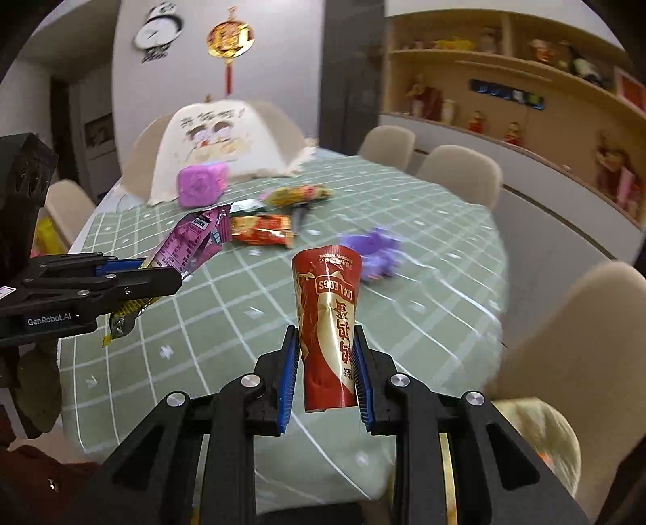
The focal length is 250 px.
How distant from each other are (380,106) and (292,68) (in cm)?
94.6

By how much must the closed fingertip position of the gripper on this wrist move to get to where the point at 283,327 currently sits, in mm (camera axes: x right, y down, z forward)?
(-40, 16, 104)

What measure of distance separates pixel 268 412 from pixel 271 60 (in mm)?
2355

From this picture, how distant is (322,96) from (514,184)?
5.825 ft

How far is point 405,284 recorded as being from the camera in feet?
0.95

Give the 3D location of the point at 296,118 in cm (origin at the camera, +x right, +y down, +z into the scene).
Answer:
(-24.1, -138.5, 195.4)

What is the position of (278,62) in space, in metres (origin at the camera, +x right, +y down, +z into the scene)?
(-0.380, -1.780, 1.544)

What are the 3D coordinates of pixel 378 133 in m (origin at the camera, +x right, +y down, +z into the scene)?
(0.320, -0.802, 1.262)

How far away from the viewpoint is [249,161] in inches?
22.35

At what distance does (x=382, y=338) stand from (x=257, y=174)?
1.706 feet

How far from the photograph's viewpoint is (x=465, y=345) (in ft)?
0.72

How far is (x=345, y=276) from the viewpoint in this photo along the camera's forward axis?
0.12 meters

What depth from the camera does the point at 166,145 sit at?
18.86 inches

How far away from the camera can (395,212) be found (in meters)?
0.46

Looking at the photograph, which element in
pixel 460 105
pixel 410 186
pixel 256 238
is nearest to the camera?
pixel 256 238

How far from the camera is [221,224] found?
0.514ft

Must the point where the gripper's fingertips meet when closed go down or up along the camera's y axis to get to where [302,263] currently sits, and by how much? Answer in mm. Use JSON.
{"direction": "up", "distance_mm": 41}

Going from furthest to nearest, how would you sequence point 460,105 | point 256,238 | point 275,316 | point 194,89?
1. point 194,89
2. point 460,105
3. point 256,238
4. point 275,316

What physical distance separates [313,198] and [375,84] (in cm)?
154.6

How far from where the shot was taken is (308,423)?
16.0cm

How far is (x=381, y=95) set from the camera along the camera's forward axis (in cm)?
132.8

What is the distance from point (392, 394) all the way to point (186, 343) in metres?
0.21

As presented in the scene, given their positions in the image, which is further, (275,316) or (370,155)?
(370,155)

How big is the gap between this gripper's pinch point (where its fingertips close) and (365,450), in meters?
0.11

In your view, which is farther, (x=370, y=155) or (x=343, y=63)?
(x=343, y=63)

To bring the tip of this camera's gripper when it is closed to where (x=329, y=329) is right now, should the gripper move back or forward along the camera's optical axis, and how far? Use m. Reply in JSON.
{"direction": "back", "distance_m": 0.033}

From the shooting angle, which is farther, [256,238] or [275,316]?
[256,238]
